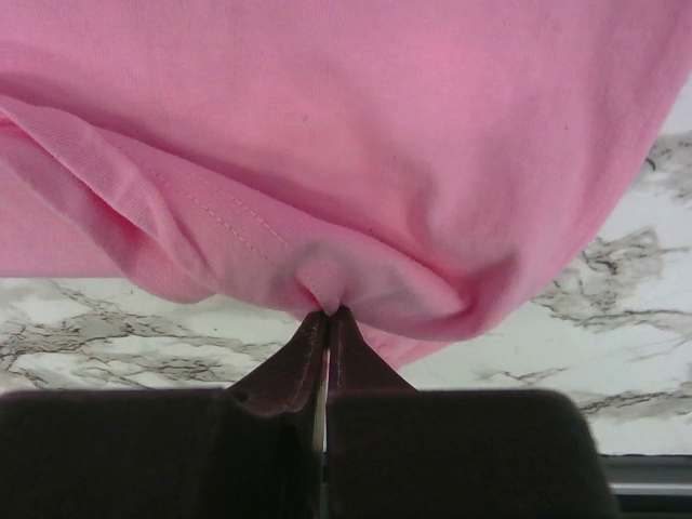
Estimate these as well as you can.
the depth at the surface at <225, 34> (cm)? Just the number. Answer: 9.8
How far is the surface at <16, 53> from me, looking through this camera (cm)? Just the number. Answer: 10.0
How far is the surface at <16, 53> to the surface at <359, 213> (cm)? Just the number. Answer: 9.3
